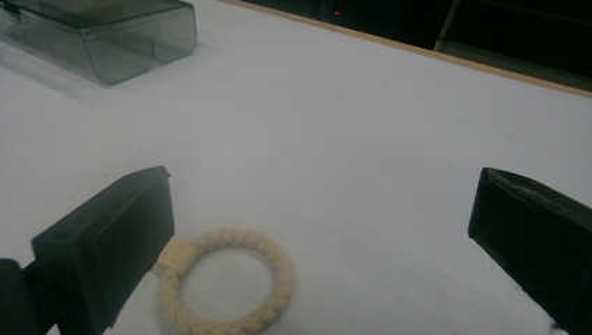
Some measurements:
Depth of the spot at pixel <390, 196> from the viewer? About 19.1 centimeters
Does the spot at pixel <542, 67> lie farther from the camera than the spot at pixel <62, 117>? Yes
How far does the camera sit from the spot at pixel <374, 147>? About 23.0 centimeters
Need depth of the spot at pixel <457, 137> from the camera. About 25.4 centimeters
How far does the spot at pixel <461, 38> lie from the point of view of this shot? About 145.9 centimeters
